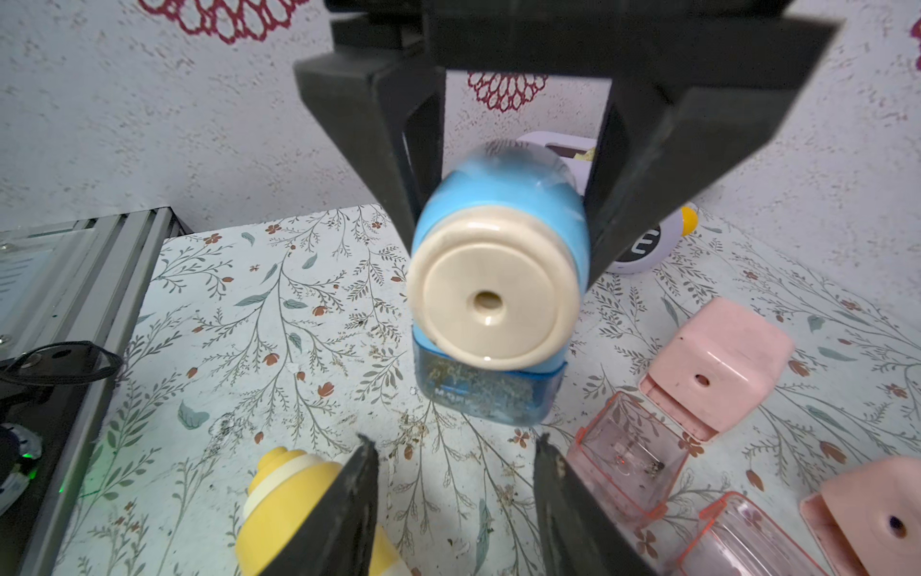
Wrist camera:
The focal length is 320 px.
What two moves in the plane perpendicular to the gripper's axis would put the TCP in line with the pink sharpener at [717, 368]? right 15.6 centimeters, down 4.2 centimeters
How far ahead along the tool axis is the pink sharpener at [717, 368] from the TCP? 9.1 centimeters
